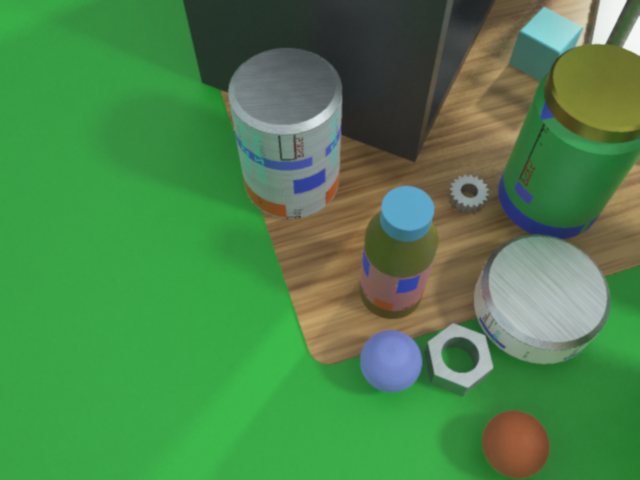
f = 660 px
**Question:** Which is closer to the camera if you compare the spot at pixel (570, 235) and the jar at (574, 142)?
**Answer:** jar at (574, 142)

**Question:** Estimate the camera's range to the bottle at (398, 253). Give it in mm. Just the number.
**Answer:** 392

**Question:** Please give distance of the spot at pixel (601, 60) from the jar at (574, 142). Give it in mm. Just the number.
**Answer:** 56

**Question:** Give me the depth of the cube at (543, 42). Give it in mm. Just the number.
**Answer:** 544

